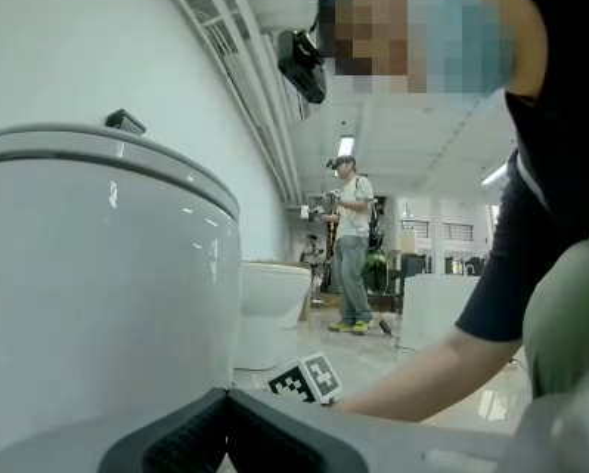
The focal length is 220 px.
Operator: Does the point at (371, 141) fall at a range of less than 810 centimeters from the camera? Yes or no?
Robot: Yes.
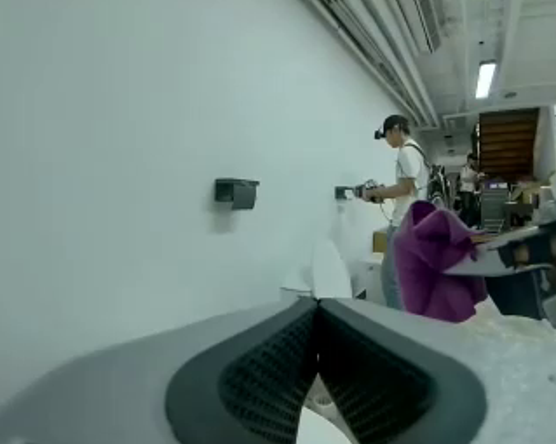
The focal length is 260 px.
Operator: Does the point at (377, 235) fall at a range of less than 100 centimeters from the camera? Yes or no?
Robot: No.
